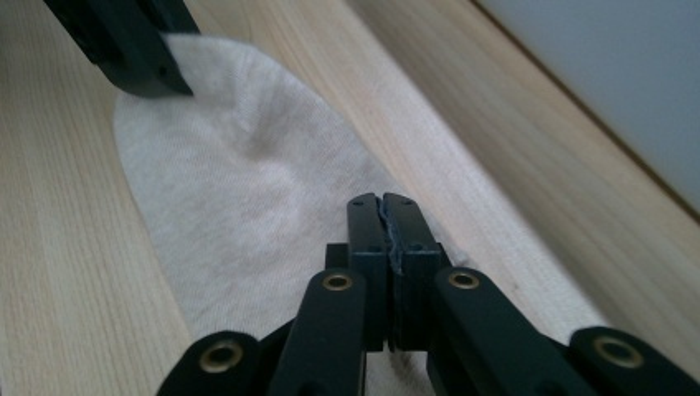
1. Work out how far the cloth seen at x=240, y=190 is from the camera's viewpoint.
The depth is 119 mm.
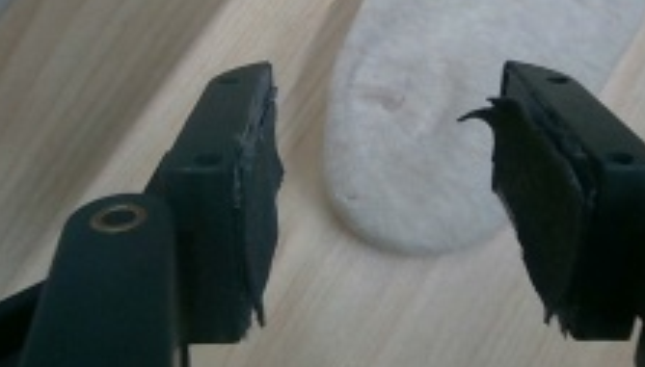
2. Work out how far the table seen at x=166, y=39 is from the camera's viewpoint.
The depth is 172 mm.
